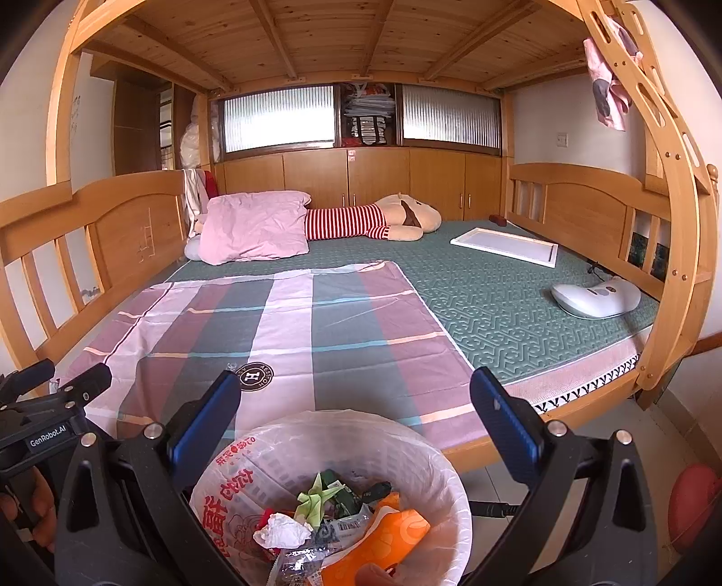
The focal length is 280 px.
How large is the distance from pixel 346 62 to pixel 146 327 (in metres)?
1.533

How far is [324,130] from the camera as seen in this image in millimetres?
1506

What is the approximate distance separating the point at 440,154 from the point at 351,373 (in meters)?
1.566

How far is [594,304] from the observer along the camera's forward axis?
1.810 ft

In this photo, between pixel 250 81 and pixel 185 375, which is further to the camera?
pixel 250 81

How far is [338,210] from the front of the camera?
4.459ft

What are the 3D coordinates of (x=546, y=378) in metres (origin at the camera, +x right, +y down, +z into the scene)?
(0.362, 0.165, 0.423)

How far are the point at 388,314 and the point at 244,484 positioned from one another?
0.493 meters

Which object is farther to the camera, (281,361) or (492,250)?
(492,250)

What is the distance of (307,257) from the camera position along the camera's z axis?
1102 mm

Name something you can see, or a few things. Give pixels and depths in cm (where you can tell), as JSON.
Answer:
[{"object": "translucent white plastic bag", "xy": [235, 487], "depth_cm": 24.9}, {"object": "snack wrapper", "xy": [293, 563]}]

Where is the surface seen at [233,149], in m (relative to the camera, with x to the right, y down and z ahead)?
(-0.794, -0.920, 1.487)

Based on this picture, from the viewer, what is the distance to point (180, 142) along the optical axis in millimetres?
1376

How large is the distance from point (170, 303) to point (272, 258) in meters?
0.464

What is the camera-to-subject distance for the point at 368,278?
0.867 m

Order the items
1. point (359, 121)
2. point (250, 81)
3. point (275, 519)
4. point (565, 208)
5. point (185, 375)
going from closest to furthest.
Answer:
point (275, 519) < point (185, 375) < point (565, 208) < point (250, 81) < point (359, 121)

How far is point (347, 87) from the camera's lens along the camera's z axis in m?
1.492

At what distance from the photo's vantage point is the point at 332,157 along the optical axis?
151.1cm
